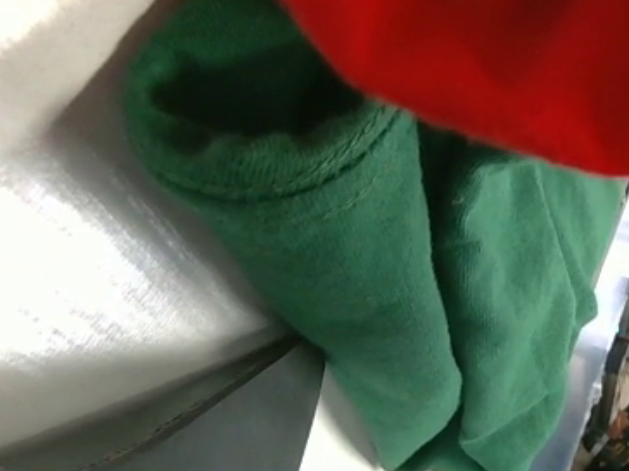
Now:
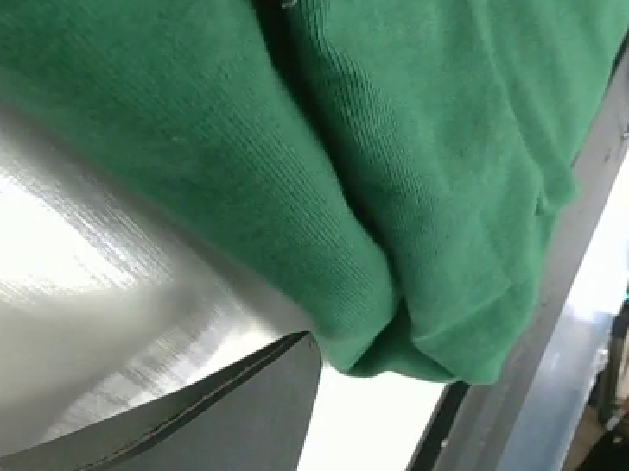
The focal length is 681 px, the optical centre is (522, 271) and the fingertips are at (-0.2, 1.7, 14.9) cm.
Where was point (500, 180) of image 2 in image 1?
[548, 306]
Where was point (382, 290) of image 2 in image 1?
[451, 402]
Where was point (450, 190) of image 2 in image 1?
[516, 319]
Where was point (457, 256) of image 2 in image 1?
[511, 371]
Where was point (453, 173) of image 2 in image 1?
[519, 305]
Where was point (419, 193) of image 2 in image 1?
[499, 324]
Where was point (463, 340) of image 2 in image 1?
[503, 442]
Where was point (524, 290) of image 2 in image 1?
[556, 398]
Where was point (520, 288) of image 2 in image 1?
[553, 397]
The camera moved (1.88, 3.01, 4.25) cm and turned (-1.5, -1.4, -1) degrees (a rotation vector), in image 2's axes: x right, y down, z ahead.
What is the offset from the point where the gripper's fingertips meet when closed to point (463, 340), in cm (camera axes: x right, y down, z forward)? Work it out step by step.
Match in image 1: (503, 442)
Lens distortion: small
Without the rotation = (503, 442) rotated by (1.5, 1.4, 1) degrees = (517, 423)
Disparity in y = 423 - 340 = 83 px
Pixels from centre = 423 - 271 = 152 px
Depth = (focal length × move down - pixels from centre × move ahead) / disparity = (681 × 3.01 - 152 × 4.25) / 83 = (2049.81 - 646) / 83 = 1403.81 / 83 = 16.9 cm
Right of the camera = (x - centre x) × depth / focal length = (463 - 522) × 16.9 / 681 = -1.5 cm
Down from the camera = (y - centre y) × depth / focal length = (340 - 271) × 16.9 / 681 = 1.7 cm
Offset = (right, down, depth) - fingertips = (-1.5, 1.7, 16.9) - (-0.2, 1.7, 14.9) = (-1.3, 0.0, 2.0) cm
Between the fingers? maybe
